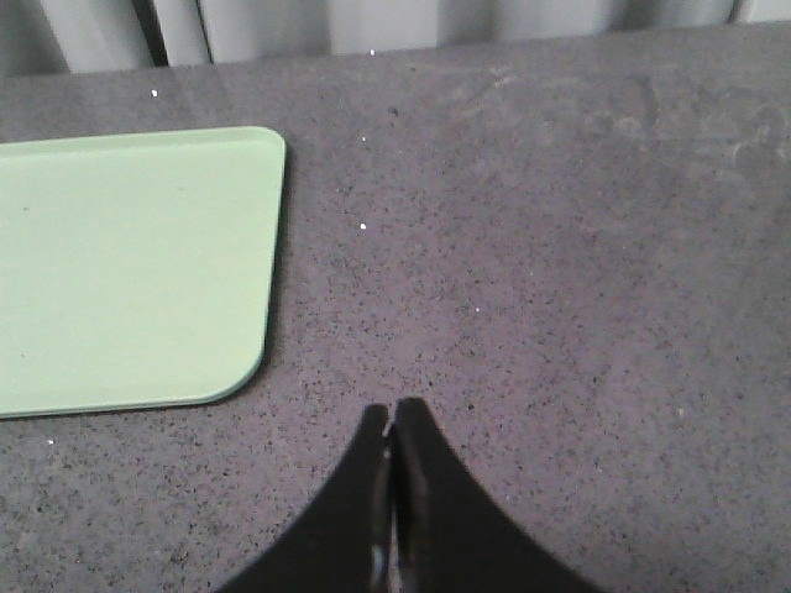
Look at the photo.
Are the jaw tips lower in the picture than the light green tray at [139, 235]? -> Yes.
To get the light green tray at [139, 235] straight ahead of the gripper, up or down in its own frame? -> Down.
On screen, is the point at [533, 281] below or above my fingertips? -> Above.
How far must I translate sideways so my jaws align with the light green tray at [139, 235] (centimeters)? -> Left by 19.2 cm.
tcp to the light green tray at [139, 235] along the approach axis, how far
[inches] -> 13.2 in.
